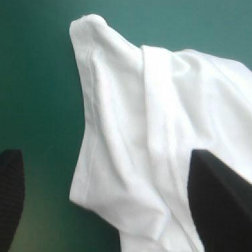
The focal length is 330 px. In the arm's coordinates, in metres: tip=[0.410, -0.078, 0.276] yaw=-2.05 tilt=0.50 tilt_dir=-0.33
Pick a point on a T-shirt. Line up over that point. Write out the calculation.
T-shirt: at (161, 115)
Going straight down, the gripper lands at: (122, 146)
Error right in the image: about 0.035 m
Error up in the image: about 0.026 m
Image right, in the arm's axes = (cos(yaw), sin(yaw)) = (cos(-2.05), sin(-2.05)) = (-0.461, -0.887)
Image up, in the arm's axes = (-sin(yaw), cos(yaw)) = (0.887, -0.461)
Move = error right * image right + error up * image up = 0.035 * (-0.461, -0.887) + 0.026 * (0.887, -0.461) = (0.007, -0.043) m
New position = tip + move = (0.410, -0.078) + (0.007, -0.043) = (0.417, -0.121) m
Length of the move = sqrt(0.007^2 + (-0.043)^2) = 0.044 m
Lined up to begin with (within 0.02 m)? 0.044 >= 0.02, so no
